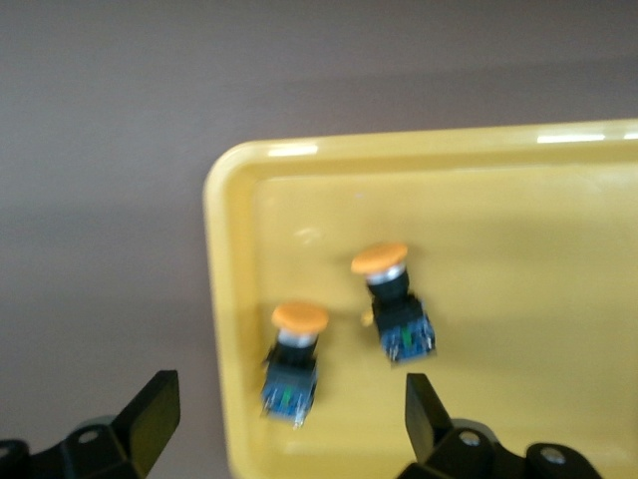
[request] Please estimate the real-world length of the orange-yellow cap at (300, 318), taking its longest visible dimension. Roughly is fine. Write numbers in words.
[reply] Thirty-nine millimetres
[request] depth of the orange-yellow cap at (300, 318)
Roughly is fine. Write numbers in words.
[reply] Two hundred seventy-two millimetres
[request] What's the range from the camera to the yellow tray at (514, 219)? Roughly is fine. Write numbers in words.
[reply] Two hundred sixty-six millimetres
